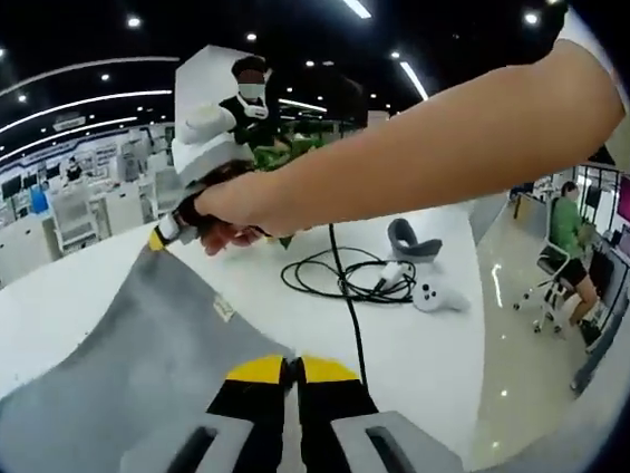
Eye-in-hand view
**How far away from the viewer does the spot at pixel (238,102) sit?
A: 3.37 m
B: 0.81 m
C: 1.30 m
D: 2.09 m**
C: 1.30 m

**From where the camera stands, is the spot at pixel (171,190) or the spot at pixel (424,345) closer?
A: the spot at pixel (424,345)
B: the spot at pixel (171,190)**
A: the spot at pixel (424,345)

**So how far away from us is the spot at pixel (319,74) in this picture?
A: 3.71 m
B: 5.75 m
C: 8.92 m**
A: 3.71 m

